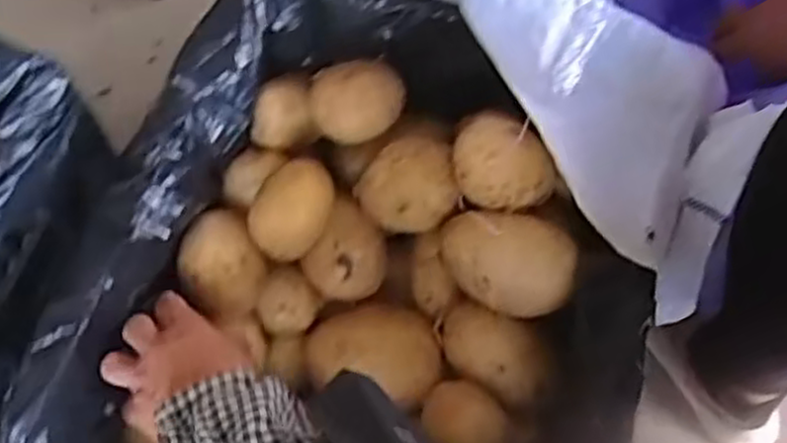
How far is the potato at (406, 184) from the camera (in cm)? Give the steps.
Edge pixels: (352, 191), (459, 192)
True size ≈ 8.4 cm
Apparent size = √((459 - 352)² + (192 - 191)²) = 107 px
Focal length ≈ 760 px
Distance from the camera = focal length · true size / apparent size = 760 · 8.4 / 107 = 59.7 cm
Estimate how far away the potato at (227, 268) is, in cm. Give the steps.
Edge pixels: (219, 208), (219, 315)
True size ≈ 7.9 cm
Apparent size = 315 - 208 = 107 px
Distance from the camera = focal length · true size / apparent size = 760 · 7.9 / 107 = 56.1 cm
